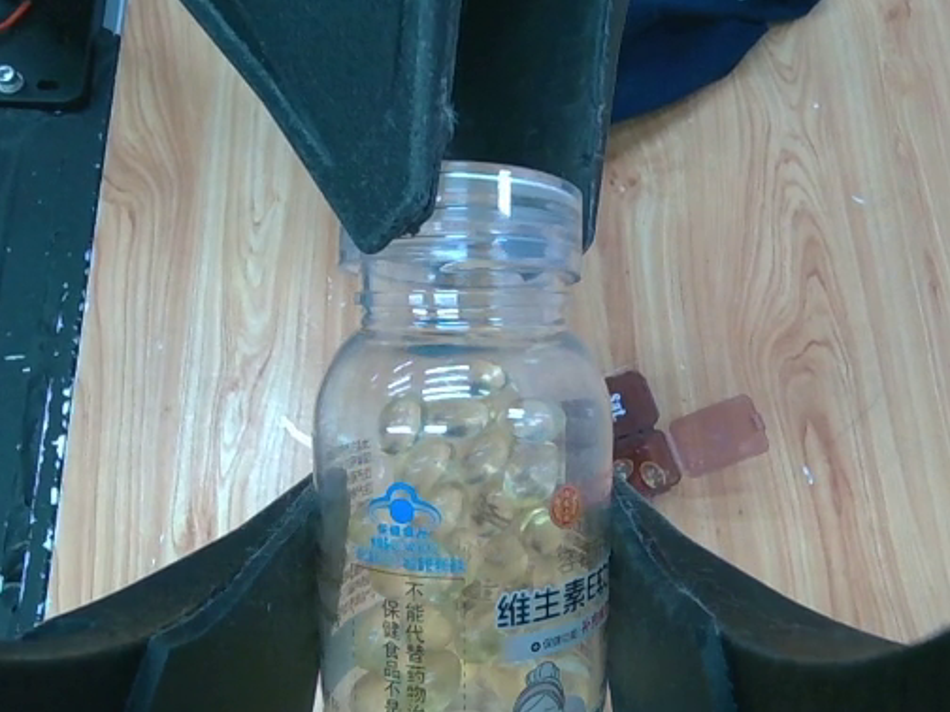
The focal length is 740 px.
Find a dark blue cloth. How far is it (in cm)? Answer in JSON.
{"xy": [687, 34], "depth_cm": 39.1}
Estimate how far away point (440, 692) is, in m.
0.107
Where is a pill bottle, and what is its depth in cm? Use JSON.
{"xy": [460, 436], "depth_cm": 10.2}
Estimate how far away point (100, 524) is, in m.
0.325
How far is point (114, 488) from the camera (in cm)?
33.0
